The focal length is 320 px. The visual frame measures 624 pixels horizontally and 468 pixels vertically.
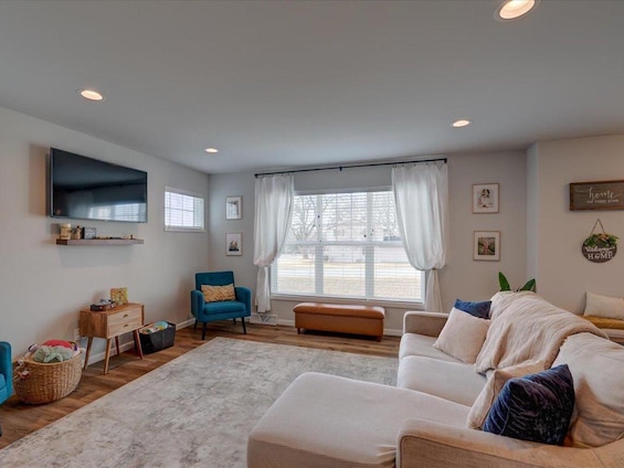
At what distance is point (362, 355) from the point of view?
3775 mm

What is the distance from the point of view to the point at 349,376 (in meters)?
3.19

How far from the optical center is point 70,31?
1.73 metres

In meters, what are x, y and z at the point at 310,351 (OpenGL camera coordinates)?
(-0.02, -1.41, -3.88)

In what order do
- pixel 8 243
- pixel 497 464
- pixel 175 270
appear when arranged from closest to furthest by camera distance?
pixel 497 464, pixel 8 243, pixel 175 270

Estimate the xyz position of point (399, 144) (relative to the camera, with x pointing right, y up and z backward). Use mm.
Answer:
(1022, 1062, -3890)

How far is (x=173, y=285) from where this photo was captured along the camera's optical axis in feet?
15.4

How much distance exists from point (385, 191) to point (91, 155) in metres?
3.71

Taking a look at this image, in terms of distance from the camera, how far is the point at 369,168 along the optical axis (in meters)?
4.77

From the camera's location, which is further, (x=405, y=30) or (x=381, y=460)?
(x=405, y=30)

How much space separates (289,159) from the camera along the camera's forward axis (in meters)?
4.55

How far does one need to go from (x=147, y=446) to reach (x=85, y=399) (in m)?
1.01

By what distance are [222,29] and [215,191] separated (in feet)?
12.9

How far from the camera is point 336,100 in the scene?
2.66m

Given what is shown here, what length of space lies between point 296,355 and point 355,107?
2.70m

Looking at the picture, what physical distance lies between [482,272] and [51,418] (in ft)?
15.4

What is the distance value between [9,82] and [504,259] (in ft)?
17.2

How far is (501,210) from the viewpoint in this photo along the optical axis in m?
4.27

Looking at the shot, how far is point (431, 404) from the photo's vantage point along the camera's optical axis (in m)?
1.75

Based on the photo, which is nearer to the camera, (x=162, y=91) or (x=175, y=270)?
(x=162, y=91)

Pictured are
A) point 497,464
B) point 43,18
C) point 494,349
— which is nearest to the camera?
point 497,464

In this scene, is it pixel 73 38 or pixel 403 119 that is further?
pixel 403 119

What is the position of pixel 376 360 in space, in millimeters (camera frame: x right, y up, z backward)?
(703, -1404, -3642)
